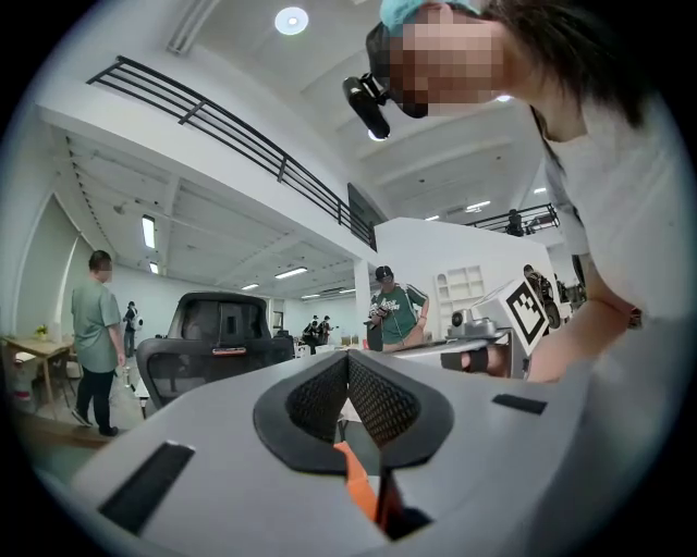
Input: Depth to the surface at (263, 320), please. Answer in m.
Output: 0.56 m
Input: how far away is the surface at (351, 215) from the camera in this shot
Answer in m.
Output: 3.78 m
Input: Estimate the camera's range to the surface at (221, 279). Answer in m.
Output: 4.26 m
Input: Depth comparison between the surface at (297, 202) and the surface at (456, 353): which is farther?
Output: the surface at (297, 202)
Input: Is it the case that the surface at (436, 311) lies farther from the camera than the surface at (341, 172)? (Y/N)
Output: N
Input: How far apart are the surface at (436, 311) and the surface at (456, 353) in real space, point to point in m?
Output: 3.46 m
